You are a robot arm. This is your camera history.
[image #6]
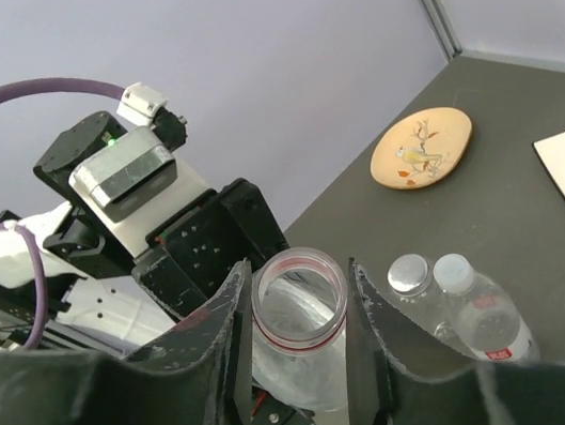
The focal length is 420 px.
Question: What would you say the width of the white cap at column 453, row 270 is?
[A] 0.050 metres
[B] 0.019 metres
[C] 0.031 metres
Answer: [C]

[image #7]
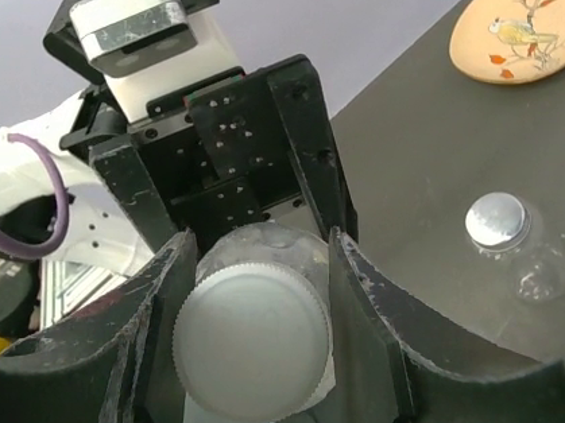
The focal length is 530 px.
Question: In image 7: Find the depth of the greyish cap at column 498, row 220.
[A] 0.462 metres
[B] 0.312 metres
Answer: [A]

